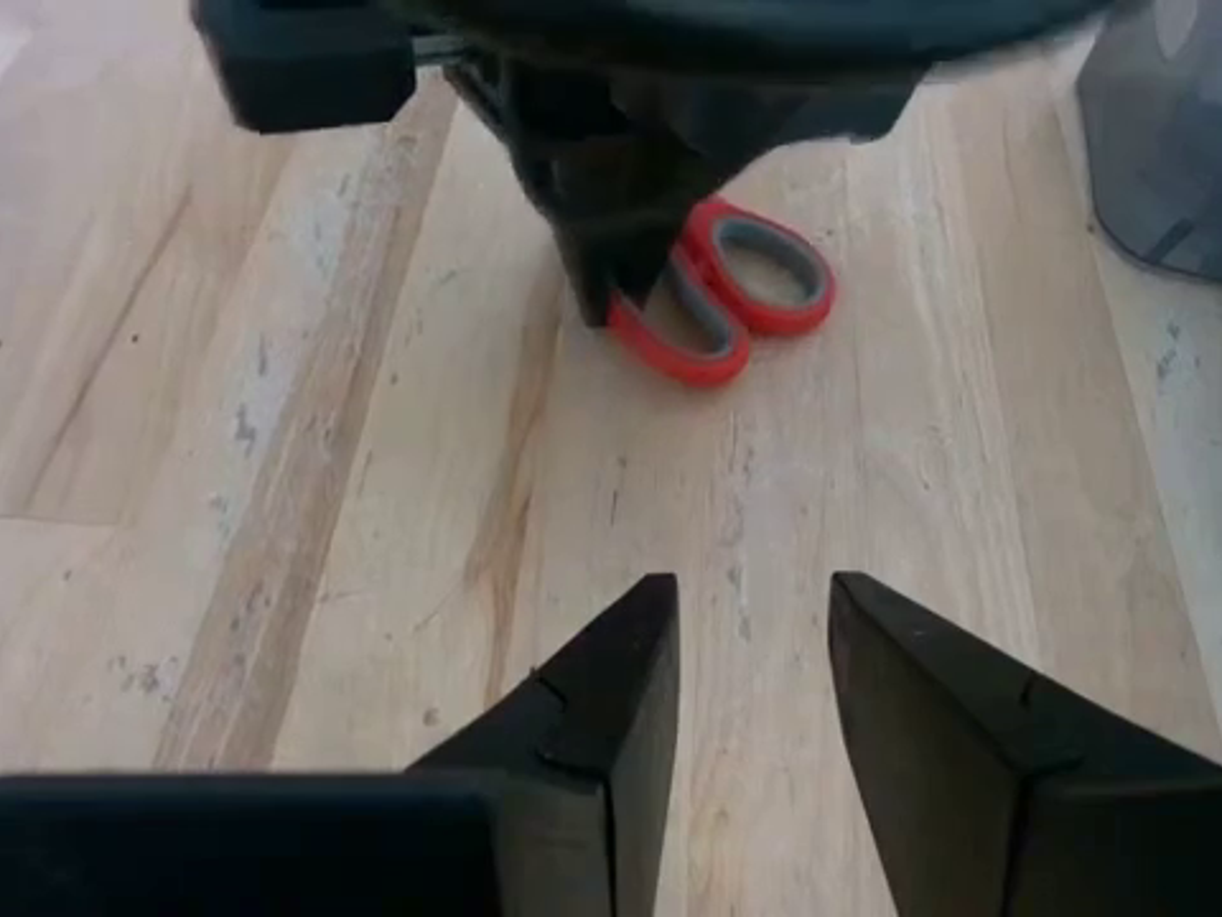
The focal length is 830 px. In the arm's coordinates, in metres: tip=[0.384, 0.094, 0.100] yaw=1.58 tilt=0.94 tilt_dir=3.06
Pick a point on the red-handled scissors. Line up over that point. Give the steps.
Red-handled scissors: at (731, 314)
Where the gripper would land: (667, 772)
Error right in the picture ~ 0.019 m
Error up in the picture ~ 0.134 m
Picture right, in the arm's axes = (cos(yaw), sin(yaw)) = (cos(1.58), sin(1.58)) = (-0.009, 1.000)
Picture up, in the arm's axes = (-sin(yaw), cos(yaw)) = (-1.000, -0.009)
Move = error right * picture right + error up * picture up = 0.019 * (-0.009, 1.000) + 0.134 * (-1.000, -0.009) = (-0.134, 0.018) m
Target = tip + move = (0.384, 0.094) + (-0.134, 0.018) = (0.250, 0.112) m
Length of the move = sqrt((-0.134)**2 + 0.018**2) = 0.135 m
Already lined up (within 0.02 m)? 0.135 >= 0.02, so no
